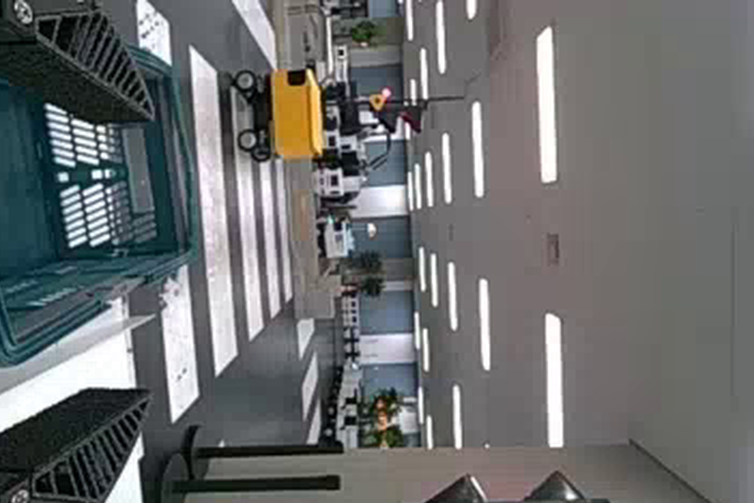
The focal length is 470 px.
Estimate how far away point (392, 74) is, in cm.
1267.1
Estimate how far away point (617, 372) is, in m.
3.04
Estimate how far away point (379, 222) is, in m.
13.40
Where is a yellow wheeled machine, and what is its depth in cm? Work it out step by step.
Location: (297, 115)
Edge pixels: (276, 72), (280, 156)
Size in pixels = sqrt((280 - 276)^2 + (156 - 72)^2) = 84 px
Real size ≈ 71.8 cm
Distance = focal length * real size / size in pixels = 470 * 71.8 / 84 = 401.7 cm
